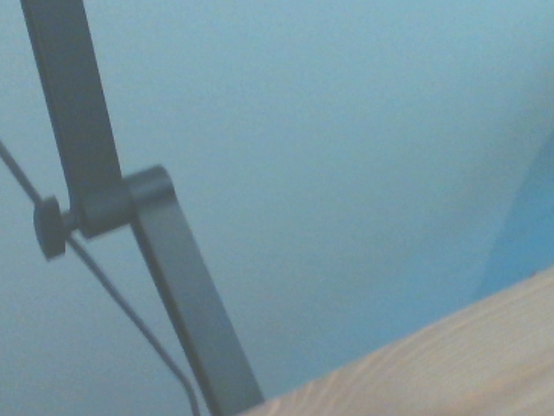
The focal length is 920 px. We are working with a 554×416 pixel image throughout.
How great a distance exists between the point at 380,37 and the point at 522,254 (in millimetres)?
462

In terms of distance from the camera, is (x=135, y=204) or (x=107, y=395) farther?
(x=107, y=395)

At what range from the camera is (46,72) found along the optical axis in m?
0.483

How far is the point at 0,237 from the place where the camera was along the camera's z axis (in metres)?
0.721

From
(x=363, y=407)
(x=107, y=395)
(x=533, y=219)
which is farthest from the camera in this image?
(x=533, y=219)

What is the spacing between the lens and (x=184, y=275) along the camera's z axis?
530mm

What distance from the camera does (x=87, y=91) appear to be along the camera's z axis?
0.497m

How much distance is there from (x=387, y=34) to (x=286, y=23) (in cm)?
11.8

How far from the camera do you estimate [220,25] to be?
735mm

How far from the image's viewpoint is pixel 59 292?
2.570 ft

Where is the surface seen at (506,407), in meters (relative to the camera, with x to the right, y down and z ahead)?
(0.110, 0.096, 0.448)

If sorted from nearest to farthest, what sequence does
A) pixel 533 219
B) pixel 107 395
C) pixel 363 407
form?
1. pixel 363 407
2. pixel 107 395
3. pixel 533 219

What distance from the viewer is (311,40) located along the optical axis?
31.34 inches

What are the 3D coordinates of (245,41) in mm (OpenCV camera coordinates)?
(-26, -137, 756)

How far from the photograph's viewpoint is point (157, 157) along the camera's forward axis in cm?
77.1

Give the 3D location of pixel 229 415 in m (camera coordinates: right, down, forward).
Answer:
(-0.026, 0.116, 0.515)

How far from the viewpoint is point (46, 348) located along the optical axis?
2.645 feet

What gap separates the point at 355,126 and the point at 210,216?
0.168 metres

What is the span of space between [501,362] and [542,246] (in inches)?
30.06

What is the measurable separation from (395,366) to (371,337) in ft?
2.081

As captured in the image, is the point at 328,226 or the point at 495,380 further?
the point at 328,226

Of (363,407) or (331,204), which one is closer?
(363,407)

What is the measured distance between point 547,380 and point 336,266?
1.730 feet
